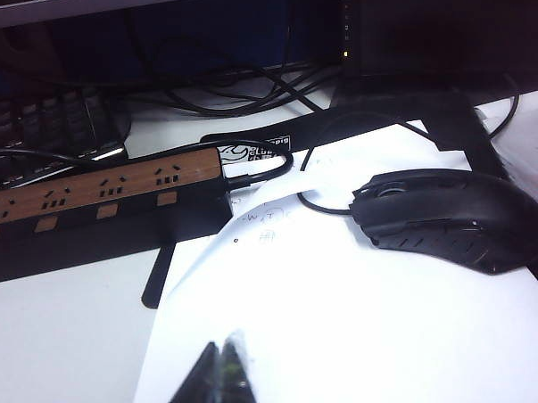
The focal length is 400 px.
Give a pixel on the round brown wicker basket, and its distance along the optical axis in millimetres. No round brown wicker basket in view.
